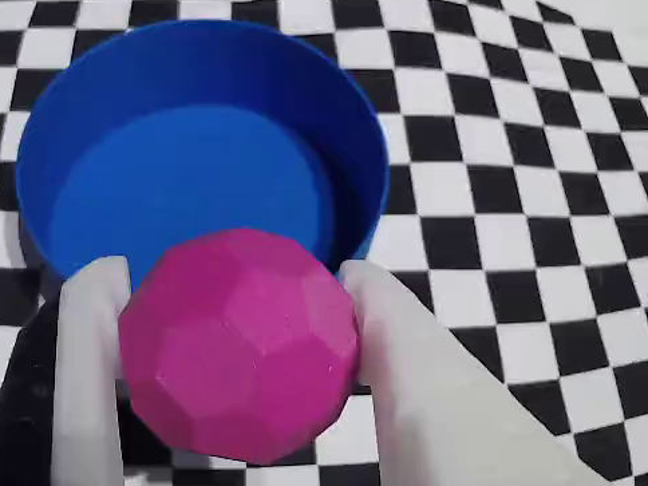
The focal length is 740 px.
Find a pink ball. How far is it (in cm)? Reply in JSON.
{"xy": [240, 359], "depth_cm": 9.2}
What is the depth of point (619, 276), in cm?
23.1
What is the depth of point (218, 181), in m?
0.237
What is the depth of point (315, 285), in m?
0.102
